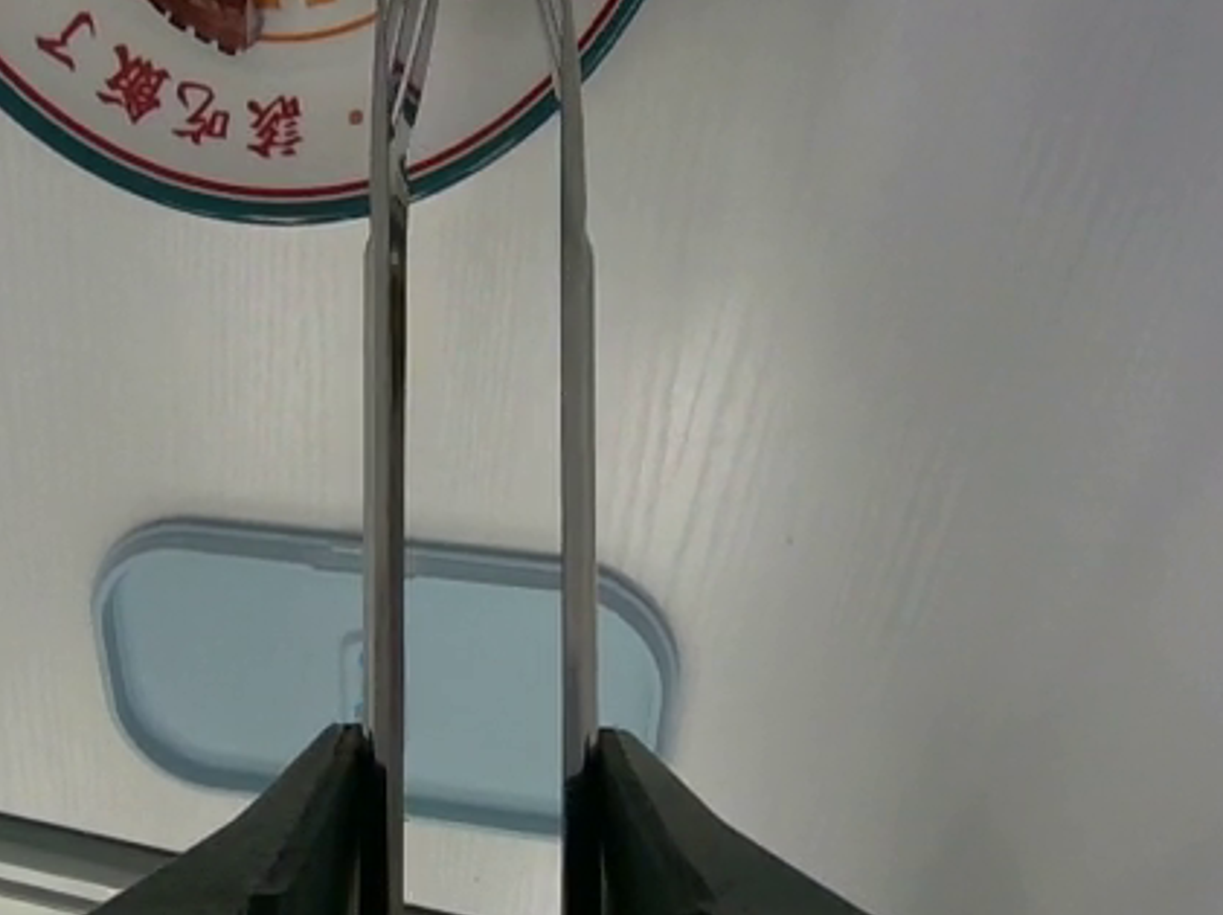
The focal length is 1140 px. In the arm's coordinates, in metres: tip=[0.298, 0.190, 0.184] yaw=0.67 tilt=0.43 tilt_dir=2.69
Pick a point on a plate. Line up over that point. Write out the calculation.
Plate: at (251, 137)
Spot straight below the gripper: (612, 371)
Gap right in the picture: about -0.089 m
Gap up in the picture: about 0.059 m
Picture right, in the arm's axes = (cos(yaw), sin(yaw)) = (cos(0.67), sin(0.67)) = (0.784, 0.621)
Picture up, in the arm's axes = (-sin(yaw), cos(yaw)) = (-0.621, 0.784)
Move = gap right * picture right + gap up * picture up = -0.089 * (0.784, 0.621) + 0.059 * (-0.621, 0.784) = (-0.106, -0.009) m
Target = tip + move = (0.298, 0.190) + (-0.106, -0.009) = (0.192, 0.181) m
Length of the move = sqrt((-0.106)^2 + (-0.009)^2) = 0.106 m
Lined up before moving (within 0.02 m)? 0.106 >= 0.02, so no
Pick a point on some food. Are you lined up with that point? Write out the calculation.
Food: at (210, 7)
Spot straight below the gripper: (612, 371)
Gap right in the picture: about -0.091 m
Gap up in the picture: about 0.087 m
Picture right, in the arm's axes = (cos(yaw), sin(yaw)) = (cos(0.67), sin(0.67)) = (0.784, 0.621)
Picture up, in the arm's axes = (-sin(yaw), cos(yaw)) = (-0.621, 0.784)
Move = gap right * picture right + gap up * picture up = -0.091 * (0.784, 0.621) + 0.087 * (-0.621, 0.784) = (-0.125, 0.012) m
Target = tip + move = (0.298, 0.190) + (-0.125, 0.012) = (0.173, 0.202) m
Length of the move = sqrt((-0.125)^2 + 0.012^2) = 0.126 m
Lined up (within 0.02 m)? 0.126 >= 0.02, so no
